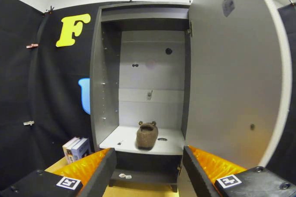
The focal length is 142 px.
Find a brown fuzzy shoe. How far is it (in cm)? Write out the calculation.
Location: (146, 135)
Opposite edges: (136, 134), (158, 136)
Span in the image = √((158 − 136)² + (136 − 134)²) = 22 px
True span ≈ 8.4 cm
Distance = focal length × true span ÷ span in the image = 142 × 8.4 ÷ 22 = 54.2 cm
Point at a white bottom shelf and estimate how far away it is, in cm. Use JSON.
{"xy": [125, 141], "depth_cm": 54.9}
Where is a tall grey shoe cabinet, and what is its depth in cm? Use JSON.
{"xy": [106, 70], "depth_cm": 57.8}
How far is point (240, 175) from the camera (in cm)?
6.2
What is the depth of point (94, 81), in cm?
47.1
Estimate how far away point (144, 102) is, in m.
0.760
